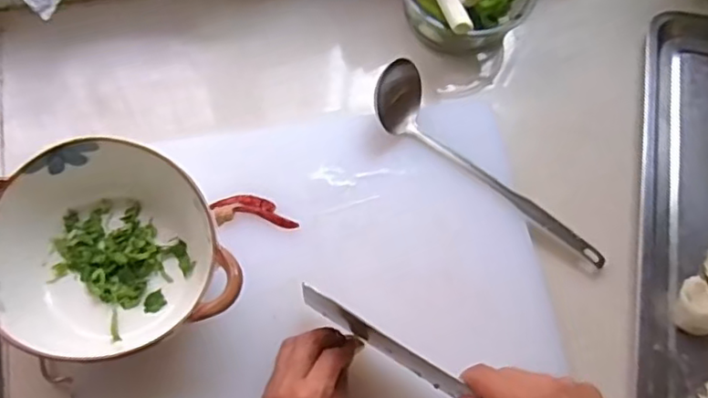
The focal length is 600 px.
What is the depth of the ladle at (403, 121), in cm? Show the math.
Endpoints: (391, 62), (596, 270)
Actual size ≈ 28.6 cm
Size in the image = sqrt((596 - 391)^2 + (270 - 62)^2) = 292 px
Distance from the camera = focal length * actual size / size in the image = 600 * 28.6 / 292 = 58.8 cm
